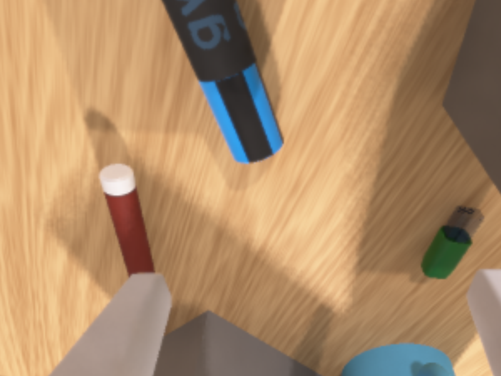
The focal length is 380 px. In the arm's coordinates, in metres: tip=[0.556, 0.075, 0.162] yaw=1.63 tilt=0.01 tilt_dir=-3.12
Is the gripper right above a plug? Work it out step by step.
Plug: pixel (451, 243)
Going straight down, the gripper lands at: (312, 138)
Error right in the picture ≈ 0.066 m
Error up in the picture ≈ -0.050 m
Picture right, in the arm's axes = (cos(yaw), sin(yaw)) = (cos(1.63), sin(1.63)) = (-0.059, 0.998)
Picture up, in the arm's axes = (-sin(yaw), cos(yaw)) = (-0.998, -0.059)
Move = error right * picture right + error up * picture up = 0.066 * (-0.059, 0.998) + (-0.050) * (-0.998, -0.059) = (0.046, 0.069) m
Goal = tip + move = (0.556, 0.075) + (0.046, 0.069) = (0.602, 0.144) m
Distance to move = sqrt(0.046^2 + 0.069^2) = 0.083 m
Lined up (within 0.02 m)? 0.083 >= 0.02, so no
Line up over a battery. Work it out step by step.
Battery: pixel (214, 39)
Going straight down, the gripper lands at: (312, 138)
Error right in the picture ≈ -0.029 m
Error up in the picture ≈ 0.045 m
Picture right, in the arm's axes = (cos(yaw), sin(yaw)) = (cos(1.63), sin(1.63)) = (-0.059, 0.998)
Picture up, in the arm's axes = (-sin(yaw), cos(yaw)) = (-0.998, -0.059)
Move = error right * picture right + error up * picture up = -0.029 * (-0.059, 0.998) + 0.045 * (-0.998, -0.059) = (-0.043, -0.032) m
Goal = tip + move = (0.556, 0.075) + (-0.043, -0.032) = (0.513, 0.043) m
Distance to move = sqrt((-0.043)^2 + (-0.032)^2) = 0.054 m
Lined up before the move (within 0.02 m)? 0.054 >= 0.02, so no
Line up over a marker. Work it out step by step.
Marker: pixel (127, 218)
Going straight down, the gripper lands at: (312, 138)
Error right in the picture ≈ -0.082 m
Error up in the picture ≈ -0.032 m
Picture right, in the arm's axes = (cos(yaw), sin(yaw)) = (cos(1.63), sin(1.63)) = (-0.059, 0.998)
Picture up, in the arm's axes = (-sin(yaw), cos(yaw)) = (-0.998, -0.059)
Move = error right * picture right + error up * picture up = -0.082 * (-0.059, 0.998) + (-0.032) * (-0.998, -0.059) = (0.037, -0.080) m
Goal = tip + move = (0.556, 0.075) + (0.037, -0.080) = (0.593, -0.005) m
Distance to move = sqrt(0.037^2 + (-0.080)^2) = 0.088 m
Lined up before the move (within 0.02 m)? 0.088 >= 0.02, so no
